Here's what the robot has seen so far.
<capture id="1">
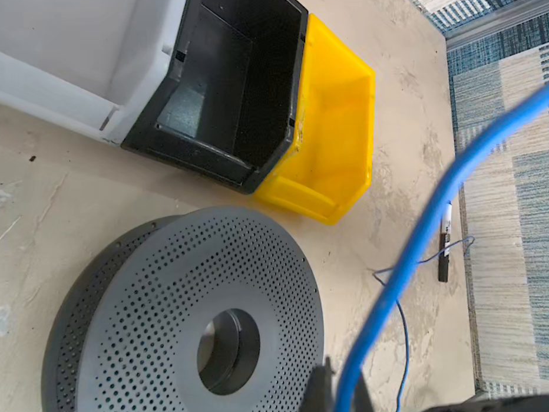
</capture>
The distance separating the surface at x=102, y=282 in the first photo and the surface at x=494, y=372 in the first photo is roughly 0.763 meters.
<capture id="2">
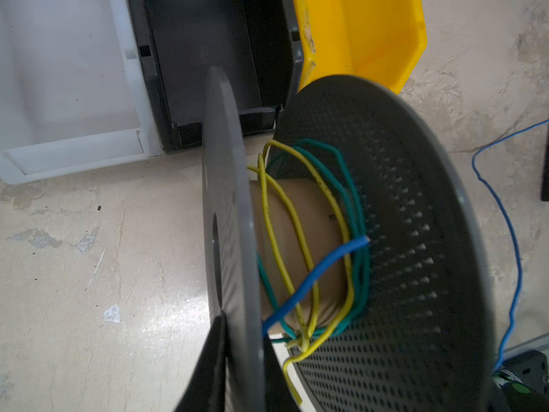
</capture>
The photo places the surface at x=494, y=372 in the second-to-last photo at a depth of 0.757 meters.
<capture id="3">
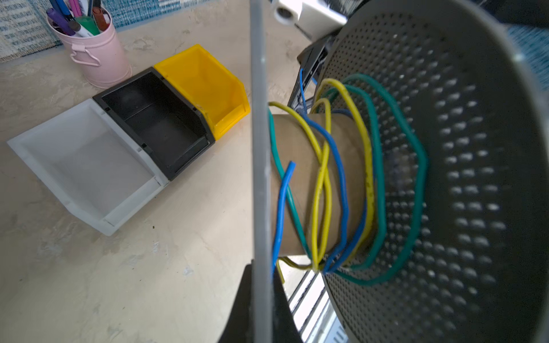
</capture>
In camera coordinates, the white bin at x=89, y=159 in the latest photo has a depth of 0.367 meters.
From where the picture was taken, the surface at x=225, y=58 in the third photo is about 0.561 meters away.
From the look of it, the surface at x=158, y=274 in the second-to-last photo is 0.222 meters from the camera.
